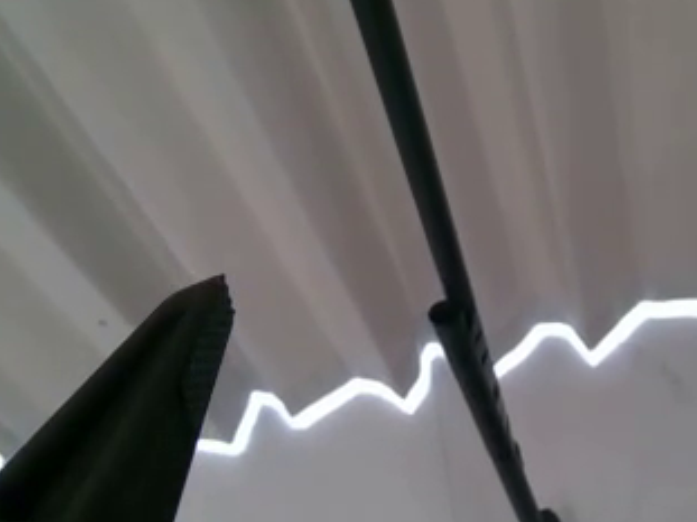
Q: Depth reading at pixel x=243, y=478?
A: Roughly 134.4 cm
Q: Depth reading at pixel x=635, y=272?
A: Roughly 126.8 cm
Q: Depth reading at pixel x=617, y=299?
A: Roughly 128.7 cm
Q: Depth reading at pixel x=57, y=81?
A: Roughly 100.7 cm
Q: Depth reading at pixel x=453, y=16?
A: Roughly 96.7 cm
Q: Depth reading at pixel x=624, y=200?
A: Roughly 116.8 cm
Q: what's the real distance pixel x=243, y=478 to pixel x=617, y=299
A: Roughly 76.1 cm
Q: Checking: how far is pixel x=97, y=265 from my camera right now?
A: Roughly 119.6 cm
